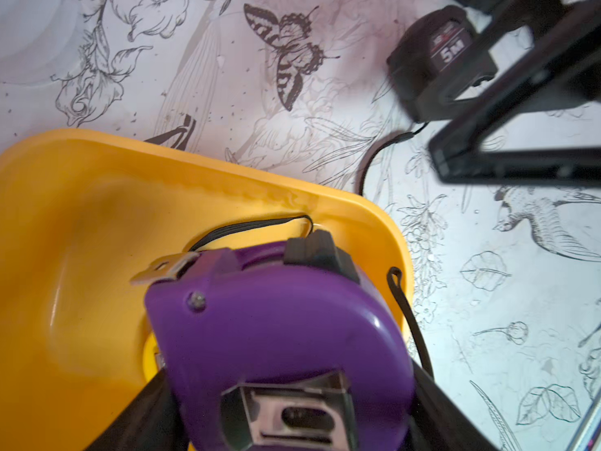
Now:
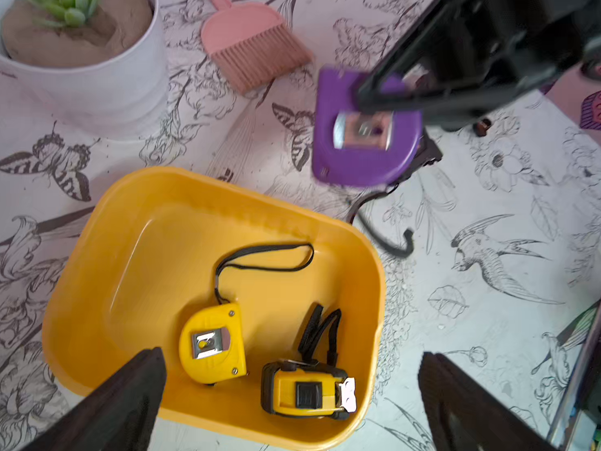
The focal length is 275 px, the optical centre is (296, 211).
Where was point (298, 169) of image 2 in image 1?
[287, 108]
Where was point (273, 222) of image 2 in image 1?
[256, 193]
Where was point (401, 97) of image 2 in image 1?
moved
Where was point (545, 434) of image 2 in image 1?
[585, 411]
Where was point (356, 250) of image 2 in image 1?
[369, 225]
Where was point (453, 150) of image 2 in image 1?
[509, 61]
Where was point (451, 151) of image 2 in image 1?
[506, 63]
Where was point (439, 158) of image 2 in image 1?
[490, 75]
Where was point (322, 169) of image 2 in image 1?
moved
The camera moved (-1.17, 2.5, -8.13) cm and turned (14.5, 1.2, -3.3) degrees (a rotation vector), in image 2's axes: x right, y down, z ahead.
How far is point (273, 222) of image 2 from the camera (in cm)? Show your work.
Match in image 1: (256, 193)
Lens distortion: small
Corrected for the turn = (256, 193) rotated by (-14.5, -1.2, 3.3) degrees = (249, 261)
Disparity in y = 261 - 222 = 39 px
Pixels from centre = 261 - 211 = 50 px
Depth = (focal length · move down - pixels from centre · move ahead) / disparity = (275 · 2.5 - 50 · (-8.13)) / 39 = (687.5 - (-406.5)) / 39 = 1094 / 39 = 28.1 cm
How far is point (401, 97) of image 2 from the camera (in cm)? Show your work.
Match in image 1: it moved, so can't triangulate
Depth by eye ≈ 15.0 cm
